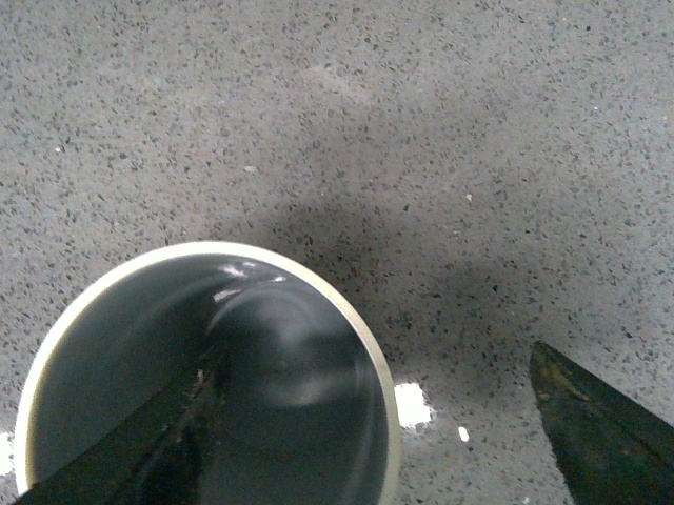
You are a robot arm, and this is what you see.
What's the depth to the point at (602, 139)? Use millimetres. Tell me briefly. The point at (602, 139) sits 188 millimetres from the camera.
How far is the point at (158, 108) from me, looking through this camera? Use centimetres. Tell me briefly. From where the picture was taken, the point at (158, 108) is about 19.4 centimetres away.
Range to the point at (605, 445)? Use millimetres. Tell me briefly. The camera sees the point at (605, 445) at a depth of 75 millimetres.
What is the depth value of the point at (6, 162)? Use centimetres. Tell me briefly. The camera sees the point at (6, 162) at a depth of 19.3 centimetres.
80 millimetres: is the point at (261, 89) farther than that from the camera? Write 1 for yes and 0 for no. 1
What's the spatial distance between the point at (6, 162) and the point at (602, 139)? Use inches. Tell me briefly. From the point at (6, 162) to the point at (602, 139) it is 10.8 inches.
